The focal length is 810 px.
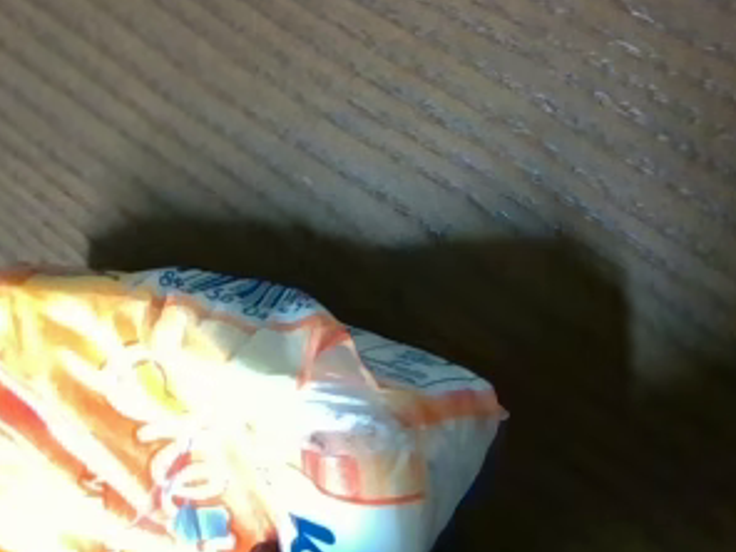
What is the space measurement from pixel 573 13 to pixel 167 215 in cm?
6.0

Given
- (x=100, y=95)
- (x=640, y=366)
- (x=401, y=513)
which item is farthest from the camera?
(x=100, y=95)

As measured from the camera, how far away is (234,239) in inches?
4.43

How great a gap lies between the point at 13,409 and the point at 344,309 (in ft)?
0.150

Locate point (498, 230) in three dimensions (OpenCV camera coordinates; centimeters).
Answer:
(1.6, -0.5, 9.9)

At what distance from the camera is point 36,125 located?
124 mm

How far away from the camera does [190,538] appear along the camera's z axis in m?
0.094

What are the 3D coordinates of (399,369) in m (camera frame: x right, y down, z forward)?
(0.003, 0.010, 0.084)

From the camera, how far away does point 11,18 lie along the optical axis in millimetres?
125

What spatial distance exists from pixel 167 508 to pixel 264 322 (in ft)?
0.090

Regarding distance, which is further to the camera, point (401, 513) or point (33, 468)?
point (33, 468)

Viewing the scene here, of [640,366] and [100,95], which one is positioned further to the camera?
[100,95]

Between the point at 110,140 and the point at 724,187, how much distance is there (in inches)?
3.27

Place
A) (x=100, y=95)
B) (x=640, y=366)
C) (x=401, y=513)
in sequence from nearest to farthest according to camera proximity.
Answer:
(x=401, y=513) → (x=640, y=366) → (x=100, y=95)

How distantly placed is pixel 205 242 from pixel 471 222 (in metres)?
0.039

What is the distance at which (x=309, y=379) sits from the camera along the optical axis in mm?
79

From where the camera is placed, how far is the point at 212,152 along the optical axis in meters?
0.113

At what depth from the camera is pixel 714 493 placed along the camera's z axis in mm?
91

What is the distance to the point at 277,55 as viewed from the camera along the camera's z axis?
0.108 m

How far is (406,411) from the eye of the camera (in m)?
0.077

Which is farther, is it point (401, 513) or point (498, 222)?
point (498, 222)

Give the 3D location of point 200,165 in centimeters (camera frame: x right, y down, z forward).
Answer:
(-2.4, -1.6, 11.4)

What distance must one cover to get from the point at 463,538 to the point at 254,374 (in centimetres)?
3.9
